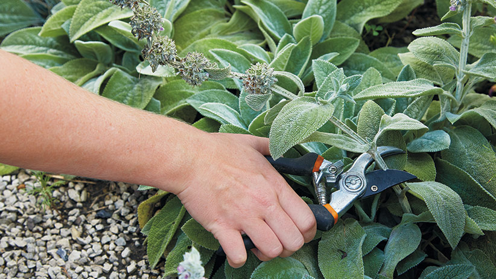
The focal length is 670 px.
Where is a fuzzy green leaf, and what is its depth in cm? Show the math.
Pixel: (399, 90)
Opposite edges: (353, 97), (441, 89)
Apparent size = sqrt((441 - 353)^2 + (97 - 89)^2) = 88 px
Physical size ≈ 8.9 cm
Distance from the camera = focal length * physical size / apparent size = 670 * 8.9 / 88 = 67.8 cm
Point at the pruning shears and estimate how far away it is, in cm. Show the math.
Pixel: (338, 180)
Opposite edges: (217, 251), (416, 177)
Apparent size = sqrt((416 - 217)^2 + (251 - 177)^2) = 212 px
Physical size ≈ 20.6 cm
Distance from the camera = focal length * physical size / apparent size = 670 * 20.6 / 212 = 65.1 cm
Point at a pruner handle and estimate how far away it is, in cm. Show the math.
Pixel: (320, 219)
Opposite edges: (216, 253), (336, 213)
Apparent size = sqrt((336 - 216)^2 + (253 - 213)^2) = 126 px
Physical size ≈ 11.7 cm
Distance from the camera = focal length * physical size / apparent size = 670 * 11.7 / 126 = 62.2 cm
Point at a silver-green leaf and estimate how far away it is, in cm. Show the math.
Pixel: (443, 208)
Opposite edges: (424, 181), (461, 237)
Apparent size = sqrt((461 - 424)^2 + (237 - 181)^2) = 67 px
Physical size ≈ 6.2 cm
Distance from the camera = focal length * physical size / apparent size = 670 * 6.2 / 67 = 62.0 cm
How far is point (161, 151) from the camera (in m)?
0.610
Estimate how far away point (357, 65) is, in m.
0.853
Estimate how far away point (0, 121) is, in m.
0.539
